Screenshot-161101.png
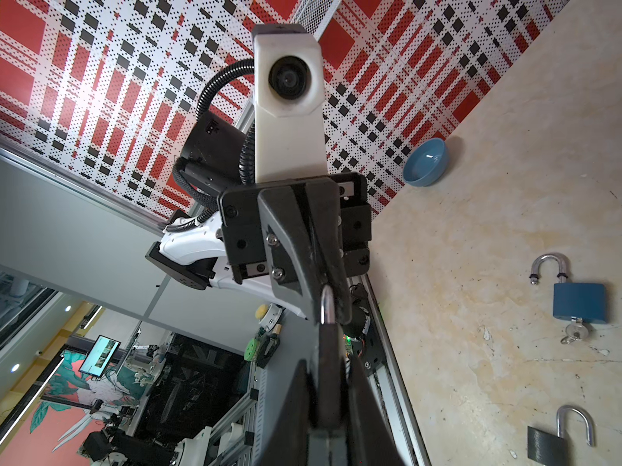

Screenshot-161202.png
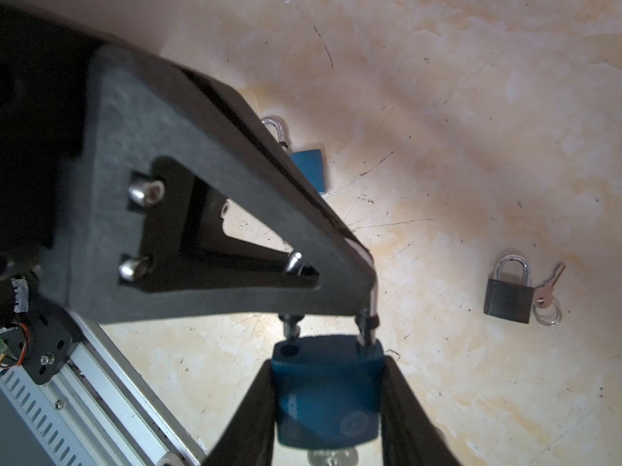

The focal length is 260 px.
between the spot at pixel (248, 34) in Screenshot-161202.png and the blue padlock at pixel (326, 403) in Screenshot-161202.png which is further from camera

The spot at pixel (248, 34) in Screenshot-161202.png.

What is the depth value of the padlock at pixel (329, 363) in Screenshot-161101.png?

84 mm.

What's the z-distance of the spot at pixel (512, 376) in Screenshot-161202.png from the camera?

213 mm.

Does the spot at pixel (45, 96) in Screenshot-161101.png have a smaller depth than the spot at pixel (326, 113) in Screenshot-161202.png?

No.

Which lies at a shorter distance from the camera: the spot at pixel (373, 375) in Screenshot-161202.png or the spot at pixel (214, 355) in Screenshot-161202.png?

The spot at pixel (373, 375) in Screenshot-161202.png.

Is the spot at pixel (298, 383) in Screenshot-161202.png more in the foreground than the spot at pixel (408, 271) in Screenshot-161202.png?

Yes.

